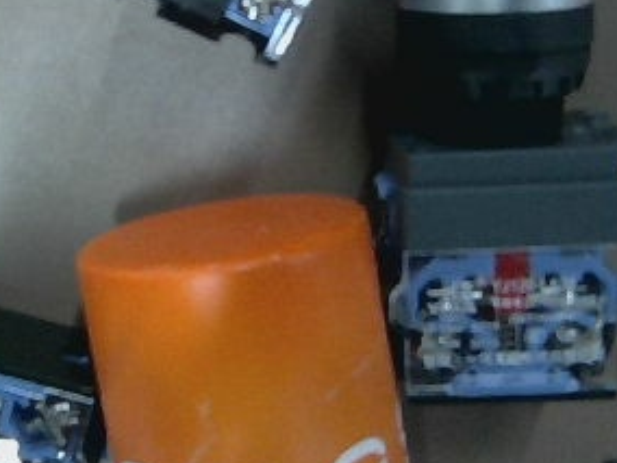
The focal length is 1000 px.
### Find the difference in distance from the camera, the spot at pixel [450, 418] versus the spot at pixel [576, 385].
3.1cm

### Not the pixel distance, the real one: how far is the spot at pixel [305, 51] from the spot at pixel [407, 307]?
5.0cm

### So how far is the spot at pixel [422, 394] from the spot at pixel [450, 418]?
3.4cm

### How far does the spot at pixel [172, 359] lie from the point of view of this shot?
13.8cm

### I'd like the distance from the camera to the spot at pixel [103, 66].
17.4cm

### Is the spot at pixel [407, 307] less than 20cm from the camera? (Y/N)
Y

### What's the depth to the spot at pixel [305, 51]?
17.5cm

